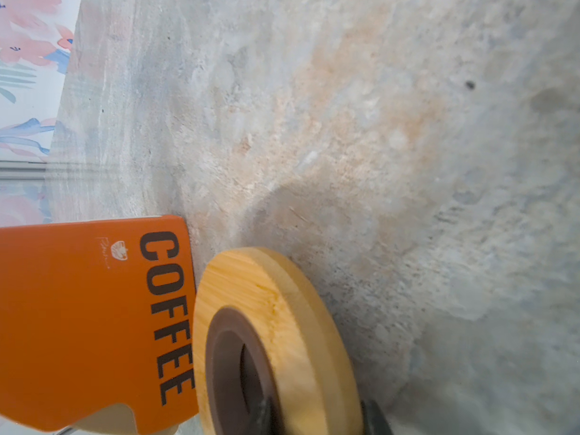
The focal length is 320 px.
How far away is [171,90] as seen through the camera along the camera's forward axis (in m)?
0.201

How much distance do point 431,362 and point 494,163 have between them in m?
0.053

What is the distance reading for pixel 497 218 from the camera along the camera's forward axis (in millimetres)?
70

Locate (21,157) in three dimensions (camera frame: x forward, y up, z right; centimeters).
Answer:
(71.7, 11.4, -55.4)

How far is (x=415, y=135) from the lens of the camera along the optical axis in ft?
0.278

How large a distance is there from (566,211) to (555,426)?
4.5cm

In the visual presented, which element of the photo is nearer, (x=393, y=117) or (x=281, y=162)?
(x=393, y=117)

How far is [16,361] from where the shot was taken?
0.425ft

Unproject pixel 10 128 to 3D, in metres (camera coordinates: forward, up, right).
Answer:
(0.607, 0.143, -0.484)

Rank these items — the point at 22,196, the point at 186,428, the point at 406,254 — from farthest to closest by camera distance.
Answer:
the point at 22,196 → the point at 186,428 → the point at 406,254

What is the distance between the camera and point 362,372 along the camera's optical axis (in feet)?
0.337

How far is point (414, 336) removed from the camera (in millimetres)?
88

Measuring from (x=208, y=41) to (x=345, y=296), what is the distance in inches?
5.26

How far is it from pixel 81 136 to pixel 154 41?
23.8 centimetres

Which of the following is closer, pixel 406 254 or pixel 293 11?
pixel 406 254

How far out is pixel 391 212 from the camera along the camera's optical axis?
9.2 centimetres

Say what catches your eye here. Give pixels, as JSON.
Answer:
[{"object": "loose wooden ring", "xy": [307, 329]}]

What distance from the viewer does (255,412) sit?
3.34 inches
